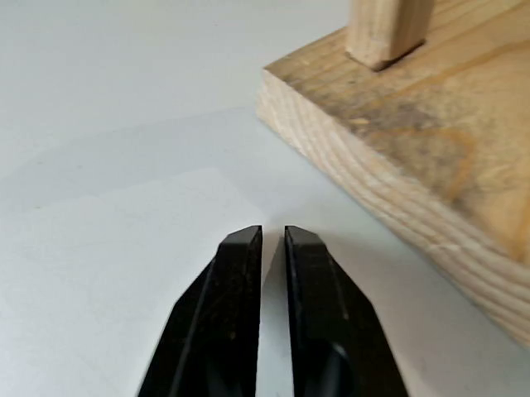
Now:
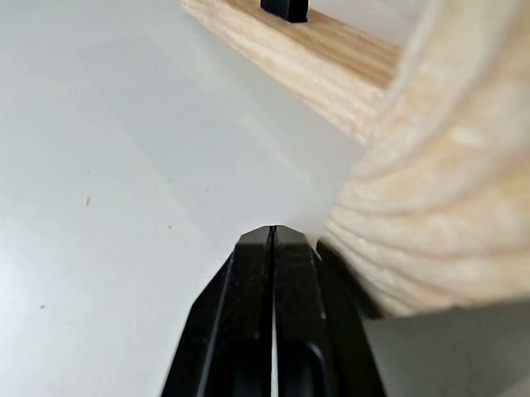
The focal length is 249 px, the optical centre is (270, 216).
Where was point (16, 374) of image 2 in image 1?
out of view
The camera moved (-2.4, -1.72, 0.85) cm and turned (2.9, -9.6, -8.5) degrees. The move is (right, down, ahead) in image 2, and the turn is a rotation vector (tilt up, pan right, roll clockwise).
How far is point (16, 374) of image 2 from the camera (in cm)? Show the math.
Match in image 1: out of view, so can't triangulate
Estimated depth ≈ 7.7 cm
